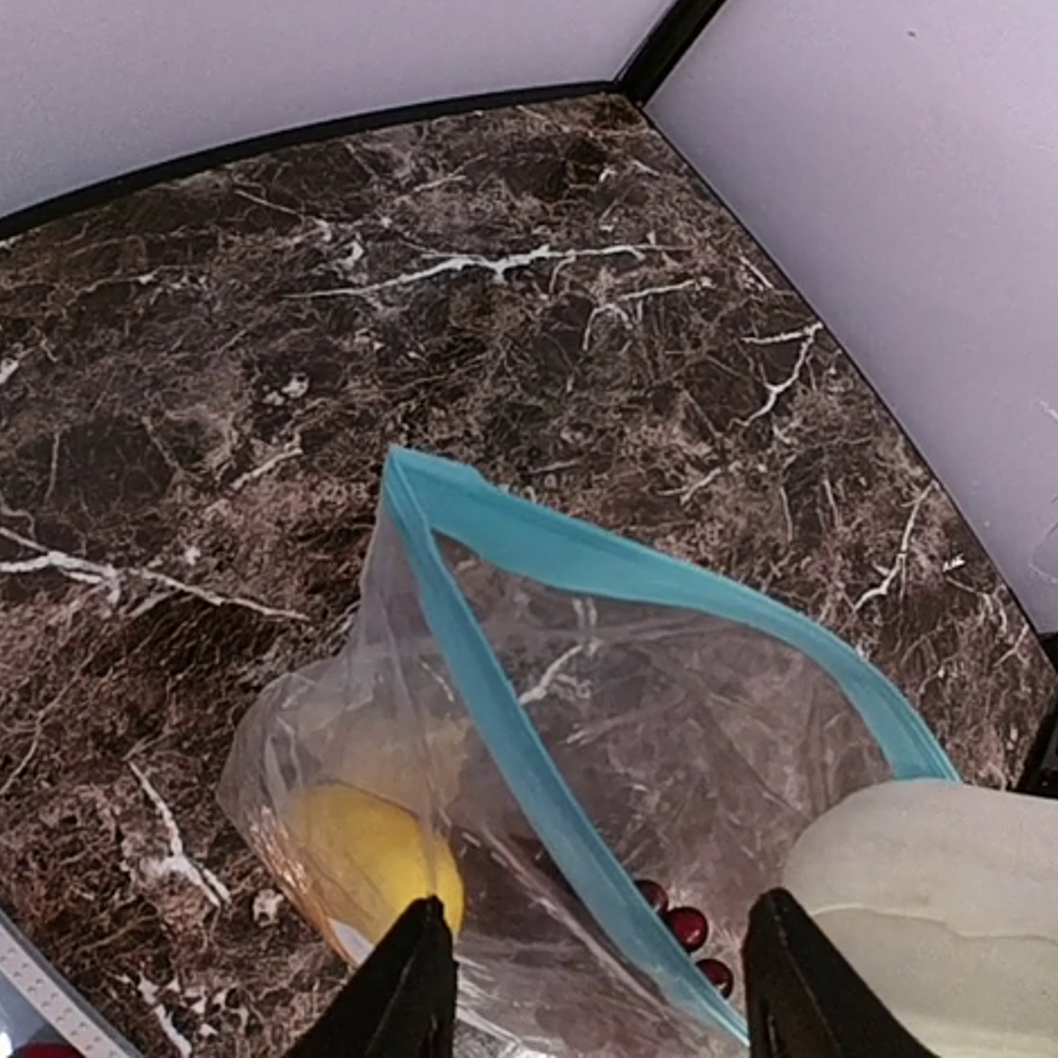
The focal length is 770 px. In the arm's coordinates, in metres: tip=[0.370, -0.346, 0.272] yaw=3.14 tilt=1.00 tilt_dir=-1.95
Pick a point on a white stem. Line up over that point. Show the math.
White stem: pixel (1054, 901)
Going straight down, the gripper lands at: (309, 894)
Gap right in the image ≈ 0.056 m
Gap up in the image ≈ -0.004 m
Image right, in the arm's axes = (cos(yaw), sin(yaw)) = (cos(3.14), sin(3.14)) = (-1.000, 0.002)
Image up, in the arm's axes = (-sin(yaw), cos(yaw)) = (-0.002, -1.000)
Move = gap right · image right + gap up · image up = 0.056 · (-1.000, 0.002) + (-0.004) · (-0.002, -1.000) = (-0.056, 0.004) m
Target = tip + move = (0.370, -0.346) + (-0.056, 0.004) = (0.314, -0.342) m
Length of the move = √((-0.056)² + 0.004²) = 0.056 m
Lined up before the move (within 0.02 m)? 0.056 ≥ 0.02, so no
